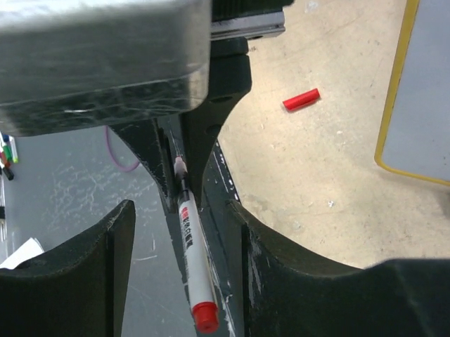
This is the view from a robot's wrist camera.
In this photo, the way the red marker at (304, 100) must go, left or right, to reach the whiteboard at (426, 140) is right.
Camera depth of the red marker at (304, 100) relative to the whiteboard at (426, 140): farther.
